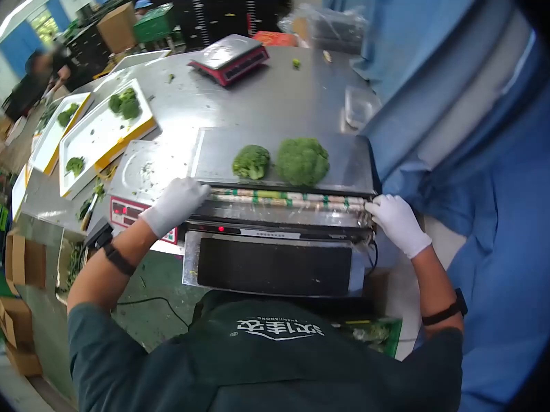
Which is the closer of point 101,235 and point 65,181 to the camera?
point 101,235

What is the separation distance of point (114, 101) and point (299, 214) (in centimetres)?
102.9

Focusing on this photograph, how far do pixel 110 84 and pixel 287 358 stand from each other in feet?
5.465

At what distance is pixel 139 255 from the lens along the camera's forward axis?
324 millimetres

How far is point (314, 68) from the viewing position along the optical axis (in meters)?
0.988

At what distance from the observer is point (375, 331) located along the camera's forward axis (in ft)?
2.319

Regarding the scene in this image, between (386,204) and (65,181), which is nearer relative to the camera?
(386,204)

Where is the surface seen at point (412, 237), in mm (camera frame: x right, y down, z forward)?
(289, 67, 372)

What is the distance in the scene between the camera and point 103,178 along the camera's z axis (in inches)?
27.01

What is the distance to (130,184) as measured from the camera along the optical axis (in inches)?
22.08

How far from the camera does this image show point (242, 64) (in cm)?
78.7

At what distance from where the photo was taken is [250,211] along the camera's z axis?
48.9cm

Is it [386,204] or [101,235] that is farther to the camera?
[386,204]

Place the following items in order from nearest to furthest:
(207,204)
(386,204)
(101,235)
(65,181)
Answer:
1. (101,235)
2. (386,204)
3. (207,204)
4. (65,181)

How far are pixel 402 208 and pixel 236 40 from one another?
98.2 cm

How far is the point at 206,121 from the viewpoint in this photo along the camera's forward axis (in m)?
0.770

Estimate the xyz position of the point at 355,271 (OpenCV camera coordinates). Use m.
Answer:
(0.213, 0.174, 0.512)

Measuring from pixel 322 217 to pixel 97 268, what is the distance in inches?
18.44

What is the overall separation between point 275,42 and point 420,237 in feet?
4.812

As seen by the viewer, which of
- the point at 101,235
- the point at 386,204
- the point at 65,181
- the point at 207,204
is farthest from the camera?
the point at 65,181

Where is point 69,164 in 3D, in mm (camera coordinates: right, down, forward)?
(-926, -180, 602)

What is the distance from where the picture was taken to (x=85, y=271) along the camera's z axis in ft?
0.741

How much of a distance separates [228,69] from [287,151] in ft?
2.030
